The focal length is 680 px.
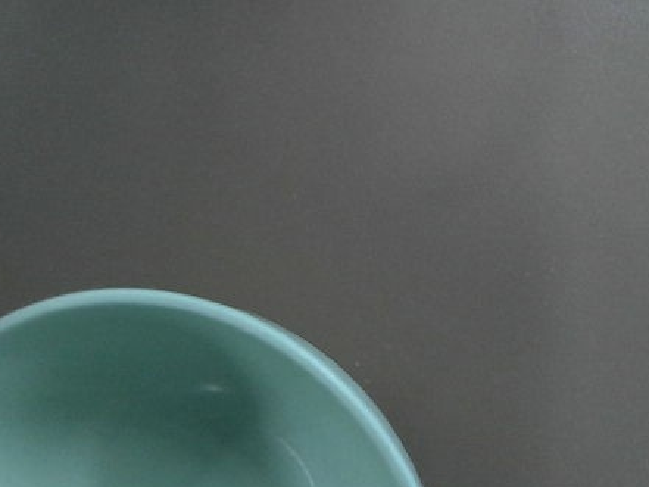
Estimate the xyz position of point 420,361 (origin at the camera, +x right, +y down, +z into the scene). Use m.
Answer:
(0.029, 0.035, 0.205)

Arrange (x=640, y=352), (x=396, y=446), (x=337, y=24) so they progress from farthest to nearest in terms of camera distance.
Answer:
(x=337, y=24) → (x=640, y=352) → (x=396, y=446)

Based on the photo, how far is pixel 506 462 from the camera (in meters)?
0.199

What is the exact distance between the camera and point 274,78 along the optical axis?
0.720 ft

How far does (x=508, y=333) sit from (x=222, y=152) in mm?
105

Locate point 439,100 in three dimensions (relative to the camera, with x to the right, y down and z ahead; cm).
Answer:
(3.6, -4.5, 21.2)

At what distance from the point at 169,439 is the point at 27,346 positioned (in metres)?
0.048

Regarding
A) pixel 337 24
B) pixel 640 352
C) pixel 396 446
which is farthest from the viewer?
pixel 337 24

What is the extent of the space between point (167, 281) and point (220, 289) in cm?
1.7

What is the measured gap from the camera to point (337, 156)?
0.214 m

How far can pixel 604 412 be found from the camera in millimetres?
197

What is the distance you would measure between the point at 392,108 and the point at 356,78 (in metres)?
0.015

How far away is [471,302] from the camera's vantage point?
205 mm

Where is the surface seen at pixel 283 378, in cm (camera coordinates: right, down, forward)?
(-1.1, 3.6, 18.4)

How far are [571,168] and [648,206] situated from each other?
2.6 centimetres

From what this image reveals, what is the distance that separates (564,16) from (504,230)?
72 mm

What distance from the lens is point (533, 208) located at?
8.08 inches

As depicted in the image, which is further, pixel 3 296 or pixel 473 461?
pixel 3 296

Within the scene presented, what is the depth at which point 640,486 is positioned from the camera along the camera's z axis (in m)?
0.193

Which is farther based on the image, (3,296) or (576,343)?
(3,296)

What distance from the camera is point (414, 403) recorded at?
8.03 inches

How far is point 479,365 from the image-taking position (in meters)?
0.203
